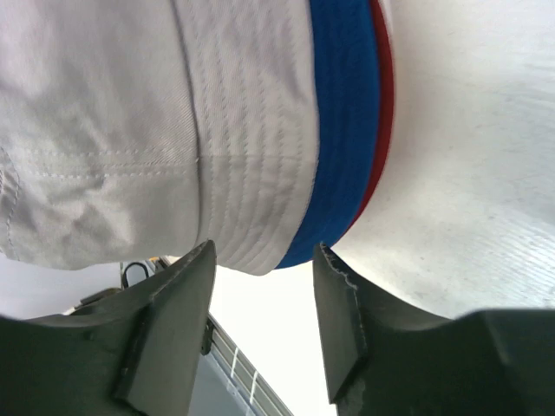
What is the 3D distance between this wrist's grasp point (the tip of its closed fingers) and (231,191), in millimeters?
30

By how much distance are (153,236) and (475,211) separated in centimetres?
19.4

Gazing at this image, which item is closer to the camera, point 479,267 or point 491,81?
point 491,81

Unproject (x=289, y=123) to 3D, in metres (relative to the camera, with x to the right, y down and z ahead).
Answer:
(0.005, -0.036, 0.135)

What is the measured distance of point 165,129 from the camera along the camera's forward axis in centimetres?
13.1

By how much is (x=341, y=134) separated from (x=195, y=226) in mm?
84

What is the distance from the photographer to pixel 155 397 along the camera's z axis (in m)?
0.077

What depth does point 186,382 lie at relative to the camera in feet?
0.331

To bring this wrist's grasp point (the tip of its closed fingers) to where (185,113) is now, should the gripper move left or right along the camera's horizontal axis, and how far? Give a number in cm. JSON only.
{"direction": "left", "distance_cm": 2.9}

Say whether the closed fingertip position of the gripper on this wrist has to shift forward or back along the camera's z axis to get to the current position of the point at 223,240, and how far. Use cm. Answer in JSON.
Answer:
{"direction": "forward", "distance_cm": 2.6}

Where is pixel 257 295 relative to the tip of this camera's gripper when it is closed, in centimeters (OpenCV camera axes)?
(-1.8, 8.4, 26.8)

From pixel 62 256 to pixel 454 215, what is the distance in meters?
0.229

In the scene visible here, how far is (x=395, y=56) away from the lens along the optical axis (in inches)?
9.45

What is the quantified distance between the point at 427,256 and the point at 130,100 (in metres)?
0.216

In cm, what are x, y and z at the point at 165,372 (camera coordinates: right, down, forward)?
(-2.7, 3.9, 8.2)

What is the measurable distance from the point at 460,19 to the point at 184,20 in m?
0.175

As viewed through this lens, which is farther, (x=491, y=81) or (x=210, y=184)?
(x=491, y=81)

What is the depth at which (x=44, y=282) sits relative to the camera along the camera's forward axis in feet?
2.446

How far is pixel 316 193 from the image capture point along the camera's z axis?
0.595ft

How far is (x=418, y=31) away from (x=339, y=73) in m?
0.113

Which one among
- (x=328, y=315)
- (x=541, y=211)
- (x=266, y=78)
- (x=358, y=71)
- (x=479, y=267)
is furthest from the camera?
(x=479, y=267)

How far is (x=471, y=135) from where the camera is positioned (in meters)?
0.211

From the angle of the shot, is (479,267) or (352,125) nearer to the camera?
(352,125)

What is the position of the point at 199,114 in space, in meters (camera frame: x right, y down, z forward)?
(-0.030, -0.038, 0.131)

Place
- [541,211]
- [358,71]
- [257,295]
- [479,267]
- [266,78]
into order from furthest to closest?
[257,295] > [479,267] > [541,211] > [358,71] > [266,78]

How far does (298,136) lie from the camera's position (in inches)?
5.38

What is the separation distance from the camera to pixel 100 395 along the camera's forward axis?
0.058 m
